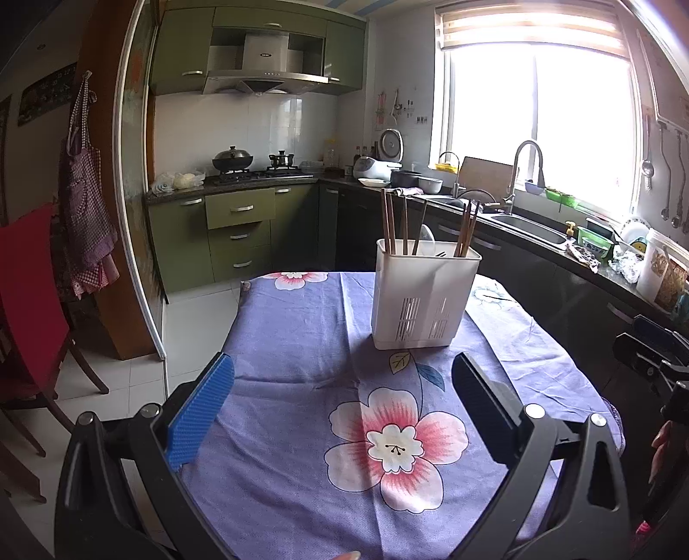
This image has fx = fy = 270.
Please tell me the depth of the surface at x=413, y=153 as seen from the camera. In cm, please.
roughly 177.7cm
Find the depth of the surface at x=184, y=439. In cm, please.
roughly 6.8cm
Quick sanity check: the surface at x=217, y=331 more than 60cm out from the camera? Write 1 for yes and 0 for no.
1
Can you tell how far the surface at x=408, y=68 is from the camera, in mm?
roughly 1530mm
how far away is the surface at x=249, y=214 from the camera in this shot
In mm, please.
roughly 1657mm
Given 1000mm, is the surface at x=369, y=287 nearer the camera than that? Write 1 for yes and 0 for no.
1
